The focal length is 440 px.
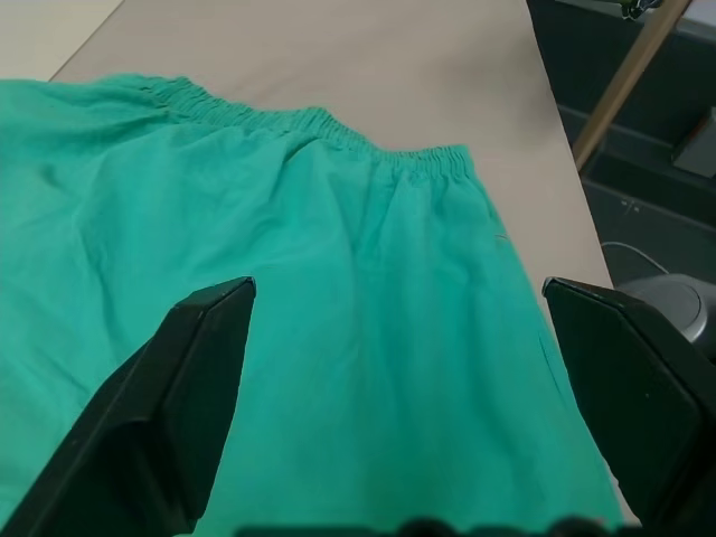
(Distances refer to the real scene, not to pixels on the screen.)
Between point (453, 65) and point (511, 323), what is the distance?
9.79 inches

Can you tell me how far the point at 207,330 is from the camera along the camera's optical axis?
0.074m

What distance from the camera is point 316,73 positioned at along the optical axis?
13.22 inches

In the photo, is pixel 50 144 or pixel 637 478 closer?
pixel 637 478

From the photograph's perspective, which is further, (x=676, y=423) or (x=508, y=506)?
(x=508, y=506)

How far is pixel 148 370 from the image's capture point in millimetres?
65

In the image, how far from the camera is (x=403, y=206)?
0.235 metres

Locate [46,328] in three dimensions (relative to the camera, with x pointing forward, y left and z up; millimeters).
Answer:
(187, 132, -25)

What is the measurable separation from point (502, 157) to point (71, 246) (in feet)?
0.855

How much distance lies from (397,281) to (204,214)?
102 millimetres

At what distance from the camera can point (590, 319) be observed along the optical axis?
84mm

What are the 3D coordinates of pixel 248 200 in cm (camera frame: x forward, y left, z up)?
(22.3, 5.3, 3.5)

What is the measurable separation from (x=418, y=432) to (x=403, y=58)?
304 mm

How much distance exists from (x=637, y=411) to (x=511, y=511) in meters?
0.115

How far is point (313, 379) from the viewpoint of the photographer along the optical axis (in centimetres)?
18.2

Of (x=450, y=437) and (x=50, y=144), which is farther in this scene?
(x=50, y=144)

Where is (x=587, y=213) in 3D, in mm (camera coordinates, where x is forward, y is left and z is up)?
(273, -147, 36)

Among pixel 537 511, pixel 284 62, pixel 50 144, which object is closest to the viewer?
pixel 537 511

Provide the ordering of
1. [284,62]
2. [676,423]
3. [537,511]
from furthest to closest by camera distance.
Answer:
1. [284,62]
2. [537,511]
3. [676,423]

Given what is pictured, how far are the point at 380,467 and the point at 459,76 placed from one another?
306mm

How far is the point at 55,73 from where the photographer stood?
310 mm

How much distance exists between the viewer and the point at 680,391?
0.061 metres

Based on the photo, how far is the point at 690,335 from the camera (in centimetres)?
34.0
